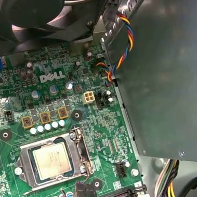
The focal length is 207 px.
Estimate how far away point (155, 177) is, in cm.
23.6
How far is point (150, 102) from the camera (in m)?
0.185
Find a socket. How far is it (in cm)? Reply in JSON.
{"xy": [53, 160], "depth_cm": 20.3}
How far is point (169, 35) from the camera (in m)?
0.139
